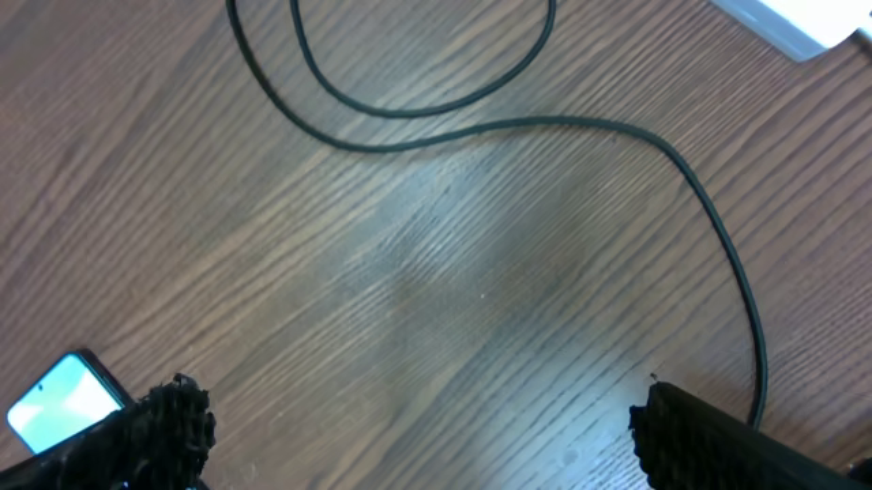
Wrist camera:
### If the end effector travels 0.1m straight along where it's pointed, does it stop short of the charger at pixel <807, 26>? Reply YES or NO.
YES

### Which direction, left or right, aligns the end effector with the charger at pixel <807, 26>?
right

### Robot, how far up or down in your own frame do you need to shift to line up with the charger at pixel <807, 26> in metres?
up by 0.080

